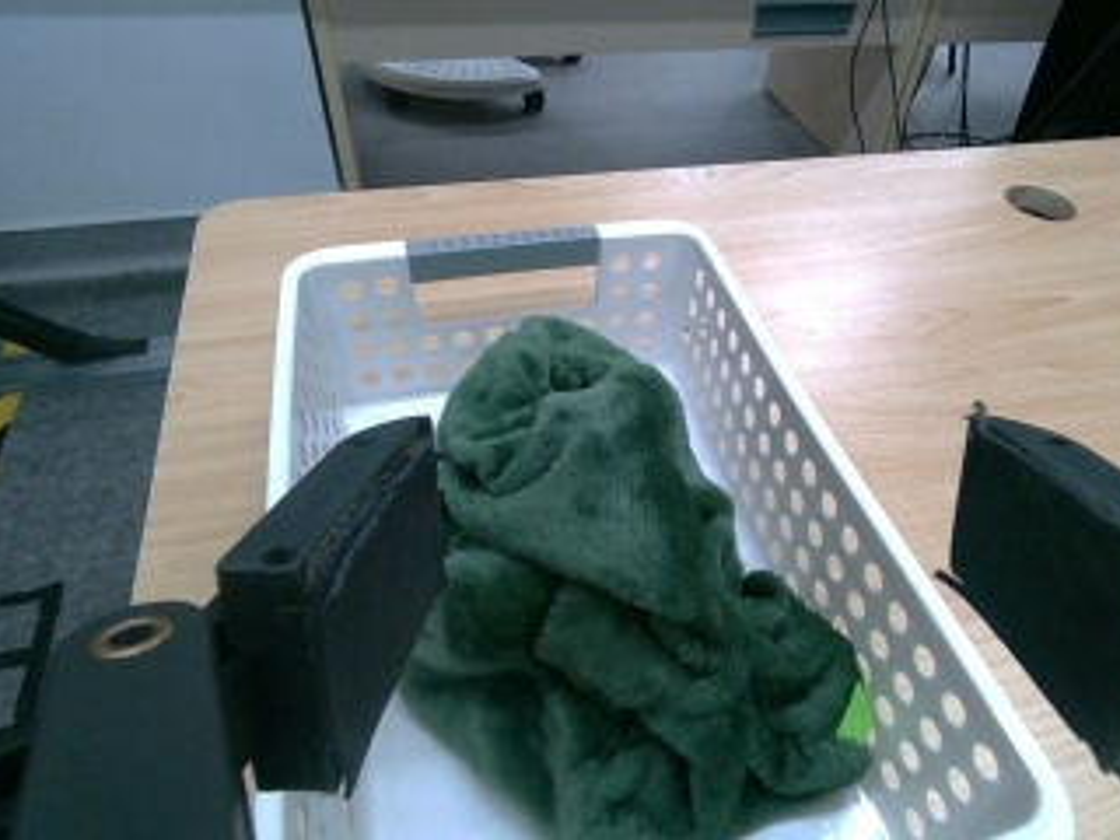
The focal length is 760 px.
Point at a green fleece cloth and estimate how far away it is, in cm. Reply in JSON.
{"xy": [631, 677], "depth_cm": 20.1}
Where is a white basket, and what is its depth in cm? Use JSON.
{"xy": [369, 362], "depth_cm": 32.9}
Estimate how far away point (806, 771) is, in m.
0.225
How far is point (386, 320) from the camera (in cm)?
31.9
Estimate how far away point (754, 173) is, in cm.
53.0
